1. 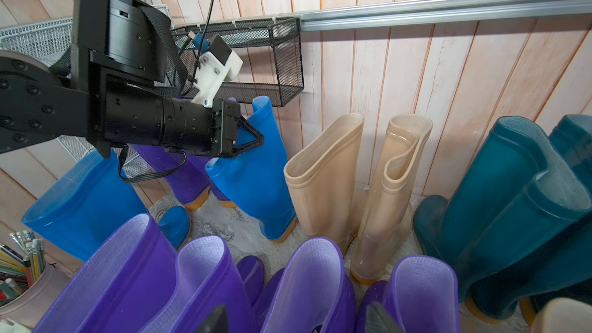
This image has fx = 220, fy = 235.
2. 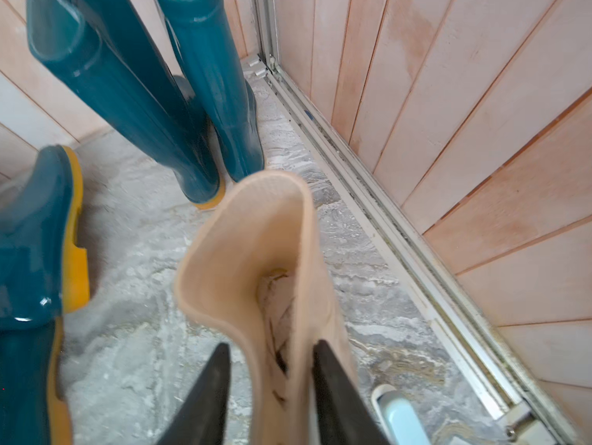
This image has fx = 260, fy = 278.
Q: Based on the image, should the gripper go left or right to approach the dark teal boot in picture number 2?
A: left
